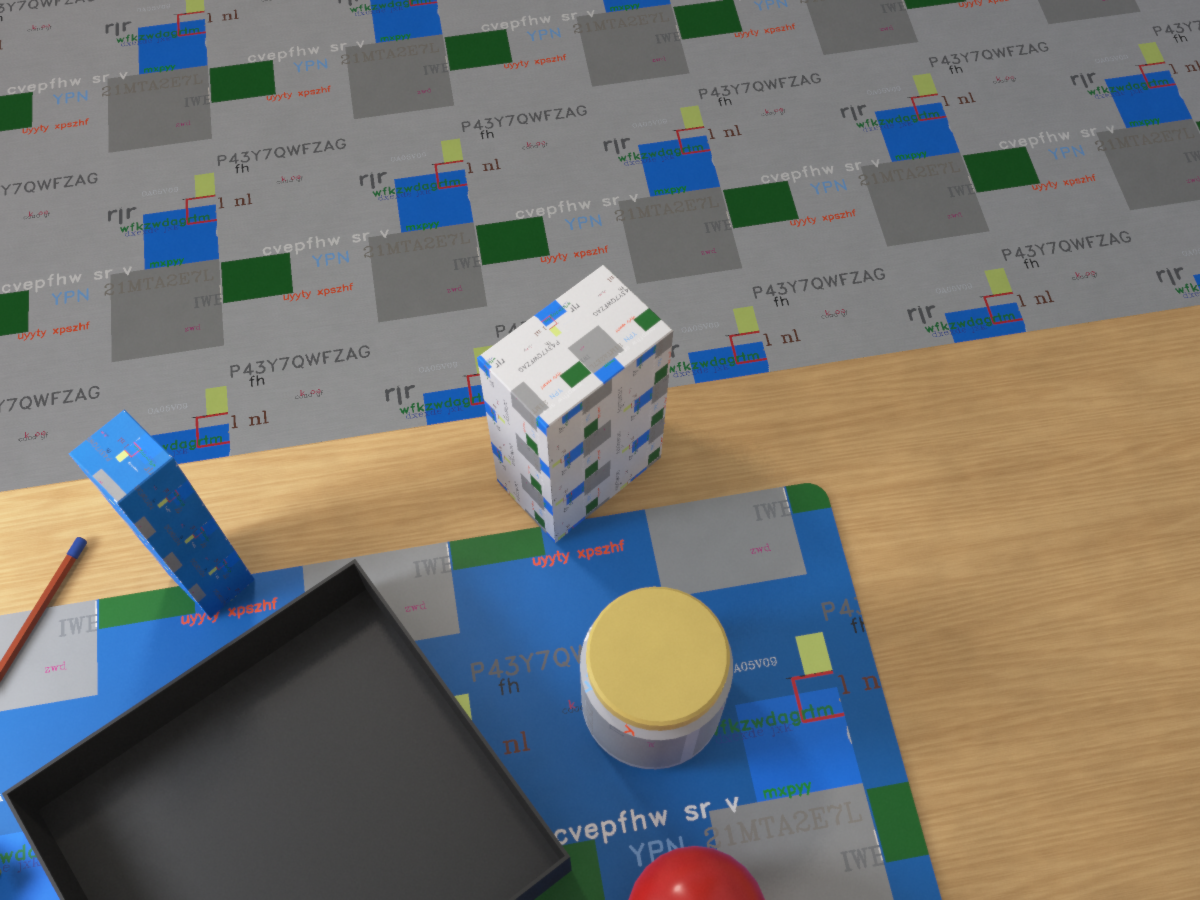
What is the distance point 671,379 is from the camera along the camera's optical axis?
6.012 ft

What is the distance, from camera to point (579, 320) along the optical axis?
75.1cm

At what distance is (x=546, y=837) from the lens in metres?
0.769

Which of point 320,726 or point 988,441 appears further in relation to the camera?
point 988,441

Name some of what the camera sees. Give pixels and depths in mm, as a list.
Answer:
- jar [655,677]: 729 mm
- box [577,401]: 728 mm

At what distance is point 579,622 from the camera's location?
84.7cm

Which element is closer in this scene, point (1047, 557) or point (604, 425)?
point (604, 425)

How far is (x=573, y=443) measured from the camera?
0.765m

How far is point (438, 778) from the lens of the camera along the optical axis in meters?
0.799

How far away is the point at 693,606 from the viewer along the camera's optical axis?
74.7 centimetres

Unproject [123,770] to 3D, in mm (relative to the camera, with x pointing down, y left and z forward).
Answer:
(197, 293, 801)

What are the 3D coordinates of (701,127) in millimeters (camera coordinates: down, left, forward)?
(-502, -158, 2032)

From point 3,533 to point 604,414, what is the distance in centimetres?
42.5

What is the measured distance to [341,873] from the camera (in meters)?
0.774

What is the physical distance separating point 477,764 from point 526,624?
9.5cm

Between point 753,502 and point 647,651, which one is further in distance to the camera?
point 753,502

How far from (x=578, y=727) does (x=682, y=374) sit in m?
1.065

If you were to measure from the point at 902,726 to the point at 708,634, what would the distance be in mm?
166
